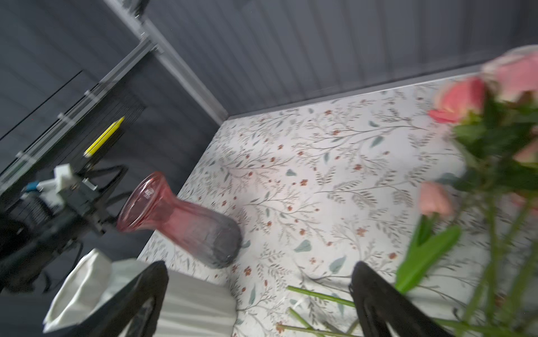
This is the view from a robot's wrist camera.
Operator: how far to strafe and how far to raise or lower to aim at the green stem near <296, 289>
Robot: 5.9 cm right, 20.2 cm down
Operator: Forward distance along the gripper's pointing direction, fingertips to the green stem near <296, 289>?
Robot: 11.4 cm
Operator: Quick one: fingertip distance to the pink tulip bud near <434, 202>?
Robot: 26.3 cm
